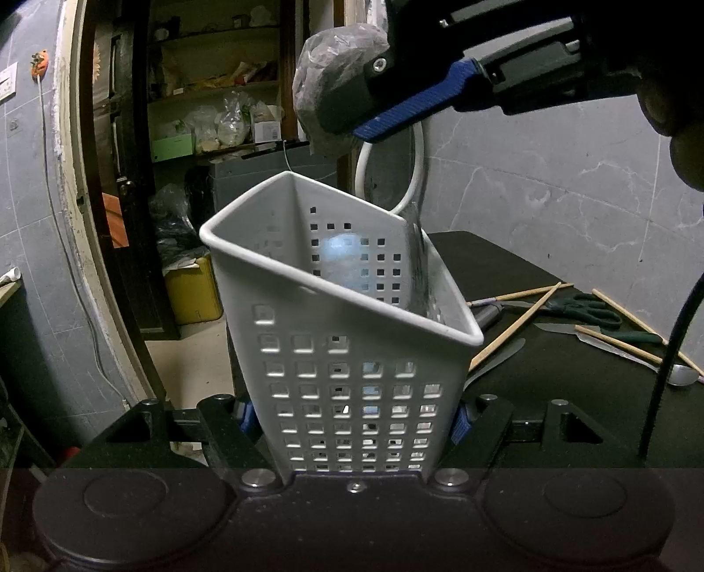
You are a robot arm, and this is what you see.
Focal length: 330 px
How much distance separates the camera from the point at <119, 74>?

I'd estimate 35 in.

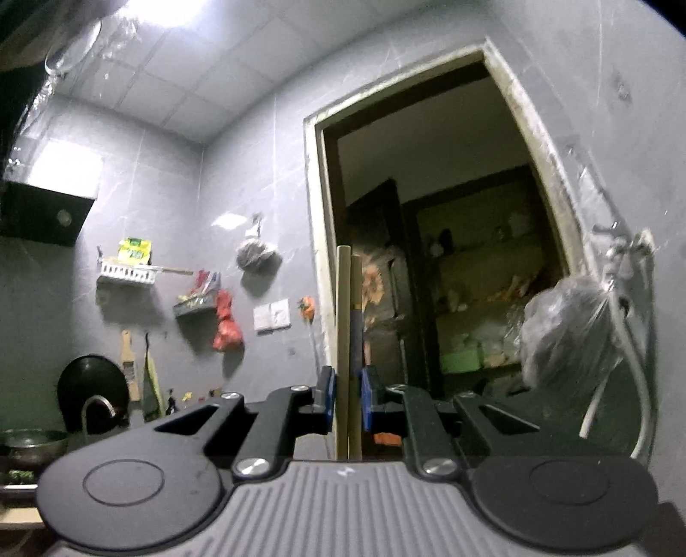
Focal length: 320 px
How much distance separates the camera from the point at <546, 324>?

I'd estimate 19 in.

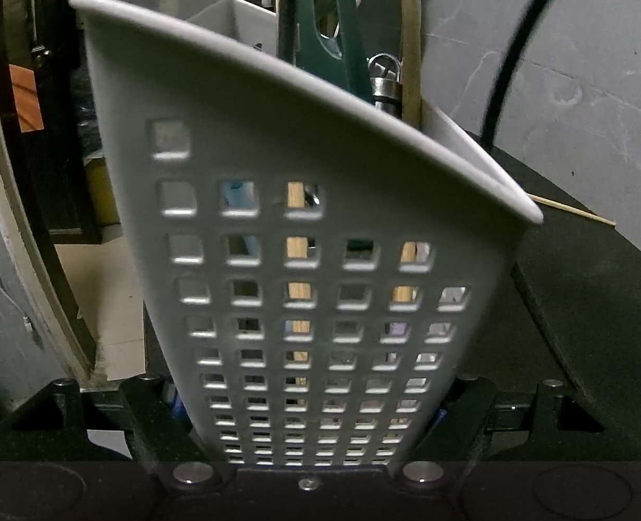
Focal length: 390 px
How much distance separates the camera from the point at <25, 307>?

I'd estimate 30 in.

